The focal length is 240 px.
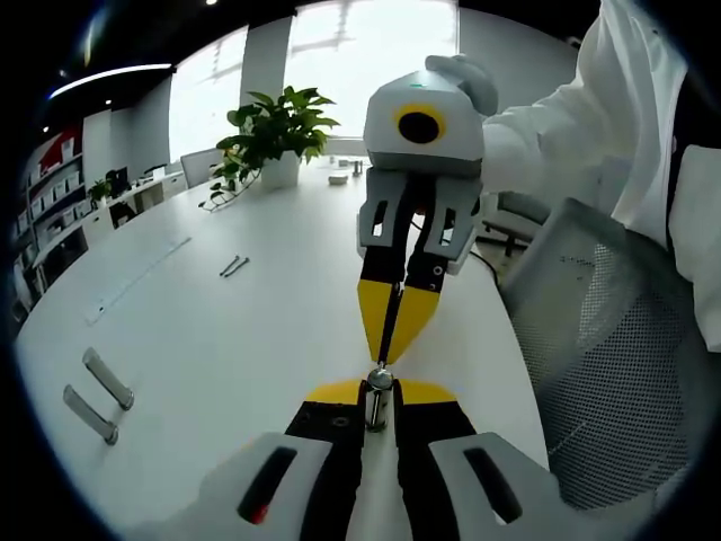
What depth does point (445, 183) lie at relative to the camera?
15.0cm

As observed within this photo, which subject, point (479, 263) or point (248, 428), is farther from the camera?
point (479, 263)

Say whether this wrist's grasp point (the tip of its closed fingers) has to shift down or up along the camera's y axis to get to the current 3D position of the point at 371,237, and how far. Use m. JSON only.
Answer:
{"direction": "up", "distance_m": 0.082}

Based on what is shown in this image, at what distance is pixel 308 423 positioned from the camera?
67 millimetres

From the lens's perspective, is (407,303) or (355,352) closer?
(407,303)

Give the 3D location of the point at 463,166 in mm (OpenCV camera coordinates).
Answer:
(56, -69, 133)

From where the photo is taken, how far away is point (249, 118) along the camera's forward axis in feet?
1.903

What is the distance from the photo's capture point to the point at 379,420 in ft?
0.447

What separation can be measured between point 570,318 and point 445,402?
21.8 centimetres

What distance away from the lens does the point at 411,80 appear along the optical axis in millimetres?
101

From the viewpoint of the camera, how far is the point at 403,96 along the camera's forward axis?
0.100 metres

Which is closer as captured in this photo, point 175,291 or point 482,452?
point 482,452

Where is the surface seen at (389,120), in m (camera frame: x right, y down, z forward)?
(0.007, -0.086, 0.113)

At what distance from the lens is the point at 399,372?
0.188 meters

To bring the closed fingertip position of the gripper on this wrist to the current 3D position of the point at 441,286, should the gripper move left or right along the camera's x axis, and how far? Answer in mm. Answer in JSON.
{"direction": "right", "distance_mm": 33}

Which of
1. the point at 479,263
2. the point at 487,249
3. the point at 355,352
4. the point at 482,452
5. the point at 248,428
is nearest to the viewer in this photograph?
the point at 482,452

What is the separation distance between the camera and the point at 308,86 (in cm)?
180.9

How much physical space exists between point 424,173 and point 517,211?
1.908m

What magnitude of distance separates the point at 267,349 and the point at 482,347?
0.206 m

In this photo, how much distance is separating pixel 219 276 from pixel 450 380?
31.3 centimetres

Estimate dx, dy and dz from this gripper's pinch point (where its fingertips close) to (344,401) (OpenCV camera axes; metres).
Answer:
(-0.017, -0.006, -0.027)

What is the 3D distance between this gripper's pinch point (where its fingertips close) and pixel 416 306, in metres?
0.048

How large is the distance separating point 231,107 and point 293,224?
301.4cm

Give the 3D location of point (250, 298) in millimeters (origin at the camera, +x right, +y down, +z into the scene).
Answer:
(-148, 28, 253)

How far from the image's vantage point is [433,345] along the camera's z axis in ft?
0.704

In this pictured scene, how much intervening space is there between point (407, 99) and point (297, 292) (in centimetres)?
23.0

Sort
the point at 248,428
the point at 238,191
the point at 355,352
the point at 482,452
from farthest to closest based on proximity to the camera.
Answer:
the point at 238,191 > the point at 355,352 > the point at 248,428 > the point at 482,452
